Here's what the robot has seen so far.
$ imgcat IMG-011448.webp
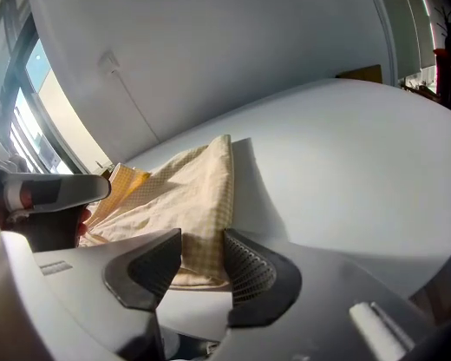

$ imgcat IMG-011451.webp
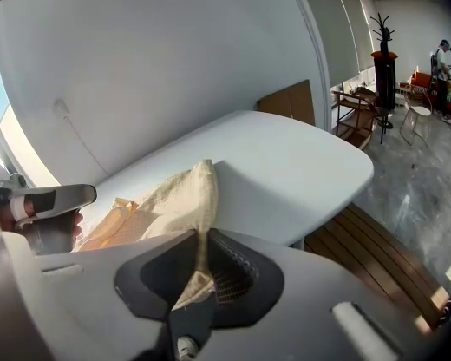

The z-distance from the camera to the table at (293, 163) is 213 mm.
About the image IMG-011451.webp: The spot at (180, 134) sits 684 mm from the camera.
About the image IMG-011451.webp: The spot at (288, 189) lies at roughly 183 mm from the camera.
